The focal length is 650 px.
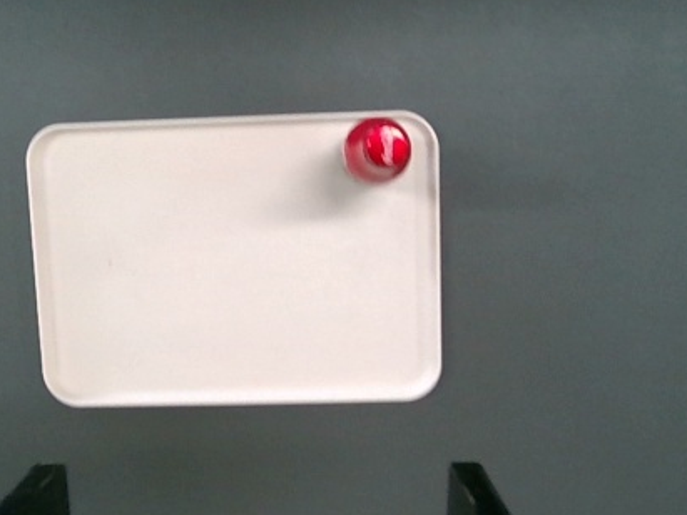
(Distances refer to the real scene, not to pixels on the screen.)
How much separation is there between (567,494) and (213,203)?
1.455 feet

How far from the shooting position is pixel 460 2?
0.589 meters

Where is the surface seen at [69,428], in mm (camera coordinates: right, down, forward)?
(-268, 168, 610)

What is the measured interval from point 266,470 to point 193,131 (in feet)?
1.094

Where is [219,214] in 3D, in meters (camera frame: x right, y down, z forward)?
(-0.116, -0.040, 0.596)

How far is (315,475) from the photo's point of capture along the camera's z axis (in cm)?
62.9

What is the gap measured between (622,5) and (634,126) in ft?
0.356

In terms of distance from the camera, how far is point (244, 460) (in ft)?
2.044

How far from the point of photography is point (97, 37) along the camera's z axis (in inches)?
22.53

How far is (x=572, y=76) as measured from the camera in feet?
1.974

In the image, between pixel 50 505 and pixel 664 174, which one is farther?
pixel 664 174

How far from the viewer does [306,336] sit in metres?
0.613

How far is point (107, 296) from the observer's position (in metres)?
0.598

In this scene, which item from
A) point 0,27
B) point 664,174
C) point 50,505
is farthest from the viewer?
point 664,174

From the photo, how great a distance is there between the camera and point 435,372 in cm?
62.4

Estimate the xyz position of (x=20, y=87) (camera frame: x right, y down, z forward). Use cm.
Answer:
(-30.0, -15.8, 57.3)

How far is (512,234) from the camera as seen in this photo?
24.18 inches

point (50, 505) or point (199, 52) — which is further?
point (199, 52)

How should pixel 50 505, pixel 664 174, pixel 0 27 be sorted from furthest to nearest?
1. pixel 664 174
2. pixel 0 27
3. pixel 50 505

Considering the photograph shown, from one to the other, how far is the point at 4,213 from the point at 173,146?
17.4 centimetres

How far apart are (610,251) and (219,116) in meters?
0.385

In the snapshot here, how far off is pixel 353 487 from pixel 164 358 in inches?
8.77

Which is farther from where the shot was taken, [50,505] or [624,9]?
[624,9]
